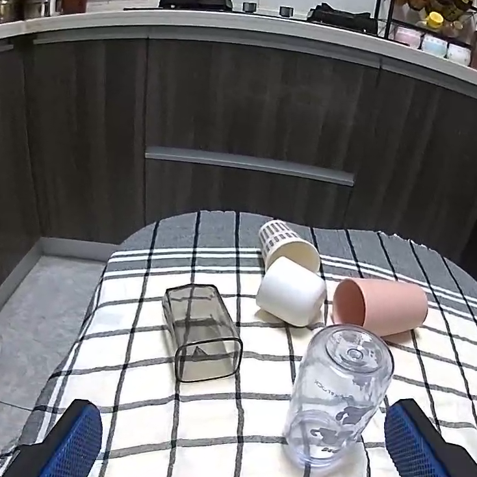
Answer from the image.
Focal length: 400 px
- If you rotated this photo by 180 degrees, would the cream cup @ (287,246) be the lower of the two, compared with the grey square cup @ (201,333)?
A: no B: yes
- B: yes
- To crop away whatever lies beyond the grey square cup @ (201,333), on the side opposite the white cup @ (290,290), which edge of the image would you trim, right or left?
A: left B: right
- A: left
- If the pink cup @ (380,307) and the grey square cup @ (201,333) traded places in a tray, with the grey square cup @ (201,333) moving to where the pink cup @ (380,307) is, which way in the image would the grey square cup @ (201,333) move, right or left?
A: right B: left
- A: right
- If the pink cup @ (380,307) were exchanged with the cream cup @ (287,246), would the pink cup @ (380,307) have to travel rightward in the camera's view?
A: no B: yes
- A: no
